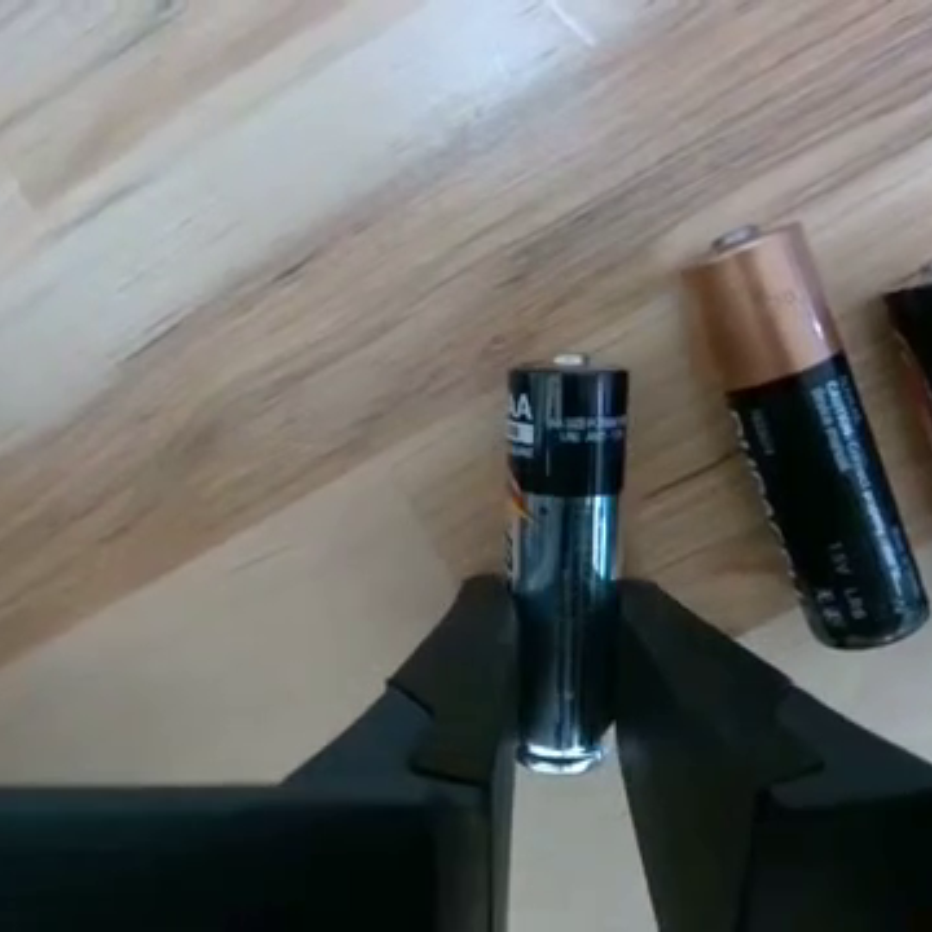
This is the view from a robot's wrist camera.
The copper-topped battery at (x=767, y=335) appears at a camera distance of 91 millimeters.
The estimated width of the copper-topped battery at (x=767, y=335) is 13 millimeters.
